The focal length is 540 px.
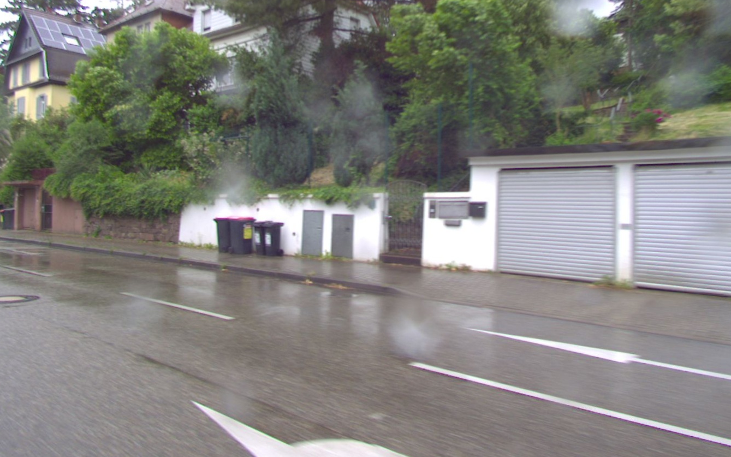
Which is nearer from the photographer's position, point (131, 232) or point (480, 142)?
point (480, 142)

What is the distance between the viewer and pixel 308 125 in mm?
15723

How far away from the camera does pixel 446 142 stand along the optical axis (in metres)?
16.8

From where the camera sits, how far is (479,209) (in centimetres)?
1159

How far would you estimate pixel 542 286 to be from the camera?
1073 centimetres

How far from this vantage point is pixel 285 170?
15833 millimetres

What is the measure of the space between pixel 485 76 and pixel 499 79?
124cm

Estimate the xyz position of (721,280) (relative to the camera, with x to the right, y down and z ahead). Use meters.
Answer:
(5.78, 0.81, 8.87)

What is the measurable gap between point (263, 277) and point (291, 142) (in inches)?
195

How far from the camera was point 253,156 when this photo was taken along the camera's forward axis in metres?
17.0

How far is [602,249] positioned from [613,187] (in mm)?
1135

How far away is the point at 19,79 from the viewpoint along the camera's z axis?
49.9 meters

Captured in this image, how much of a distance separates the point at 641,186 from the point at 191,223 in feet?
45.3

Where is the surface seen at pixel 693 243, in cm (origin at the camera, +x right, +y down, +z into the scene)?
(549, 24, 911)

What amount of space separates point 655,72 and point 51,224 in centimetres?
3383

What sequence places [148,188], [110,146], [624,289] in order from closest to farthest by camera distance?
[624,289]
[148,188]
[110,146]

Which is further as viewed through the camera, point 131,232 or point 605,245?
point 131,232

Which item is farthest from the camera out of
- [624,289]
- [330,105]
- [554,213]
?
[330,105]

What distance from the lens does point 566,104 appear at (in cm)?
1701

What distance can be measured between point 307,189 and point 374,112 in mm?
3044

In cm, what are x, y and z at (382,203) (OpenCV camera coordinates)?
(42, -59, 1339)

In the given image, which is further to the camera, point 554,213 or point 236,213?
point 236,213

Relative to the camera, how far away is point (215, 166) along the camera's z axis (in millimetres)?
18596
